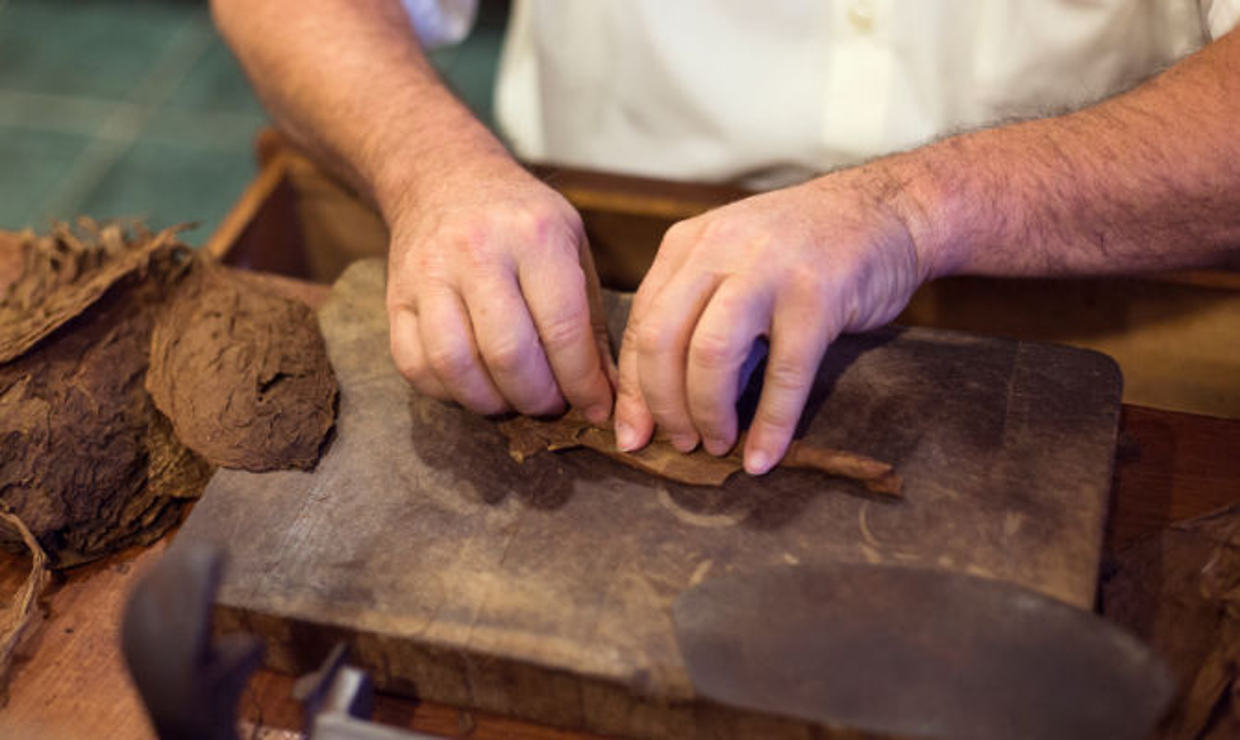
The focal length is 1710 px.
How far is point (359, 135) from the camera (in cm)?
99.3
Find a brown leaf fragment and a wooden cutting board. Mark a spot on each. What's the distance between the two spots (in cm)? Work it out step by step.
Brown leaf fragment: pixel (691, 461), depth ~ 81.6 cm
Wooden cutting board: pixel (628, 535), depth ~ 78.4 cm
Offset in the image plane ~ 4.4 cm
Depth offset = 81.6 - 78.4 = 3.2 cm
Distance = sqrt(offset in the image plane**2 + depth offset**2) = sqrt(4.4**2 + 3.2**2) = 5.4 cm
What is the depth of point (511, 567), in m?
0.77
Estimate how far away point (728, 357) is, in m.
0.79
